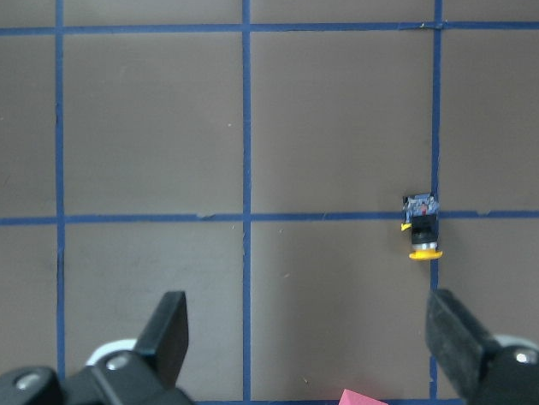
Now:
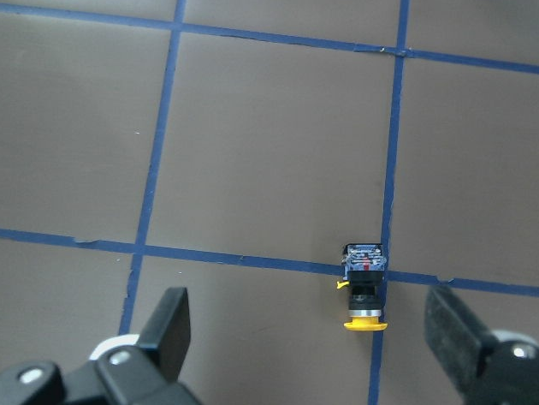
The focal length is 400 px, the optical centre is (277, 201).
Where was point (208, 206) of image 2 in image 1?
[294, 178]
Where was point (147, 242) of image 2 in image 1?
[252, 211]
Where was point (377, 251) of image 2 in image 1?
[431, 198]
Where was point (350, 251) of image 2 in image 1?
[410, 201]
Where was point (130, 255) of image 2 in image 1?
[241, 222]
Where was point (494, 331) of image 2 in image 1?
[523, 248]
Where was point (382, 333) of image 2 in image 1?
[438, 259]
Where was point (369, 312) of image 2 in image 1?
[428, 245]
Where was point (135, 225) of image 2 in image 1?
[240, 199]
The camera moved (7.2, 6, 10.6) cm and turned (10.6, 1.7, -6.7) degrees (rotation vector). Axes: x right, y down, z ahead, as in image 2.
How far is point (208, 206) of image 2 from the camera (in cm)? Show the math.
Same point in image 1: (294, 178)
Lens distortion: small
Without the rotation = (294, 178) rotated by (-10.6, -1.7, 6.7) degrees = (280, 254)
Shift in x = 280 − 208 = 72 px
Pixels from centre = 280 − 277 = 3 px
Depth = (focal length × move right − pixels from centre × move ahead) ÷ shift = (400 × 7.2 − 3 × 10.6) ÷ 72 = (2880 − 31.8) ÷ 72 = 2848.2 ÷ 72 = 39.6 cm
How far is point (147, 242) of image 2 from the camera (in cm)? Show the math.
Same point in image 1: (252, 211)
Lens distortion: small
Without the rotation = (252, 211) rotated by (-10.6, -1.7, 6.7) degrees = (234, 282)
Shift in x = 234 − 147 = 87 px
Pixels from centre = 234 − 277 = -43 px
Depth = (focal length × move right − pixels from centre × move ahead) ÷ shift = (400 × 7.2 − (-43) × 10.6) ÷ 87 = (2880 − (-455.8)) ÷ 87 = 3335.8 ÷ 87 = 38.3 cm
